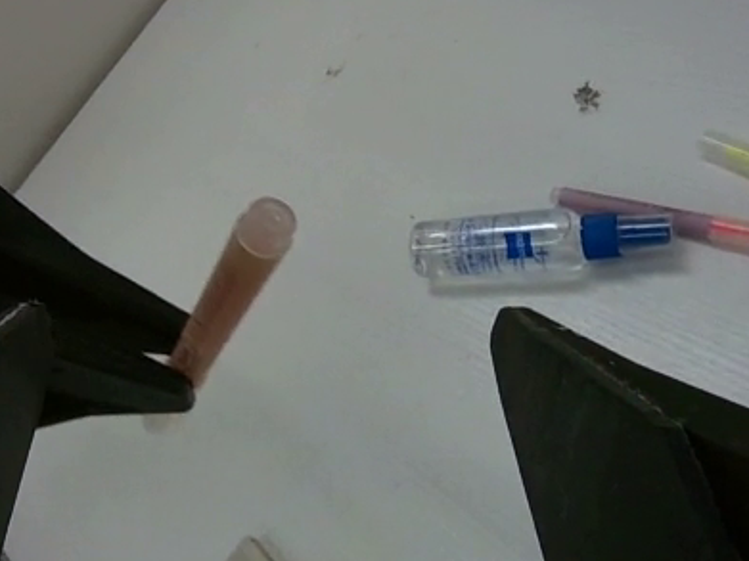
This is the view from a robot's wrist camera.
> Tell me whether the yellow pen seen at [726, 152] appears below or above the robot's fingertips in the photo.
above
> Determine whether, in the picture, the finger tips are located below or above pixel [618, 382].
above
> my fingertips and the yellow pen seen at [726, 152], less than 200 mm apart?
no
